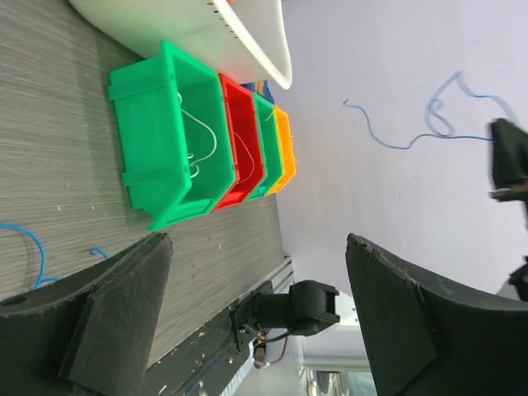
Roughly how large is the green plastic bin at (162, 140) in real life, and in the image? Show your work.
Actual span ≈ 17.7 cm
Opposite edges: (159, 55), (186, 219)
Span in the image = √((186 - 159)² + (219 - 55)²) = 166 px
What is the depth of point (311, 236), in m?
0.884
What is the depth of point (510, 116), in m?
0.737
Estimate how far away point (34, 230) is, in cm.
24.2
